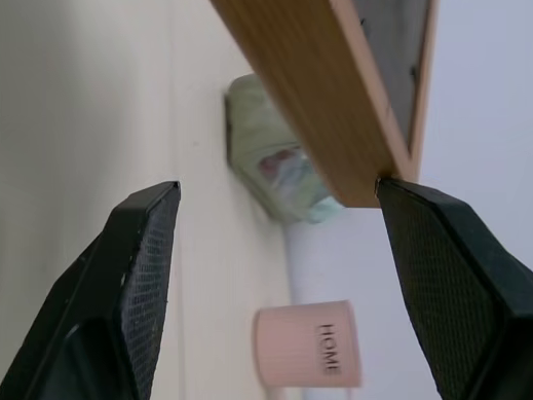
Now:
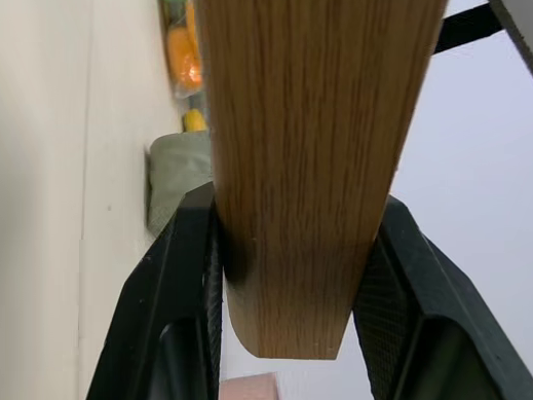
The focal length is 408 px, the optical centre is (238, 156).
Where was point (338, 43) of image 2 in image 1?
moved
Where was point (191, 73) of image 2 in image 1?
hidden
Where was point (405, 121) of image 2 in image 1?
on the gripper
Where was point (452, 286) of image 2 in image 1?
on the gripper
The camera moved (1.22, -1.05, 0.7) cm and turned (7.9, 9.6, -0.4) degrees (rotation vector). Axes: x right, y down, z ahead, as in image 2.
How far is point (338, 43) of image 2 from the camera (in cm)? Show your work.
Same point in image 1: it moved, so can't triangulate
Depth by eye ≈ 5.3 cm
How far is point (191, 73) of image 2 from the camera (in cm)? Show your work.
Same point in image 1: hidden, so can't triangulate
Depth by eye ≈ 50.2 cm
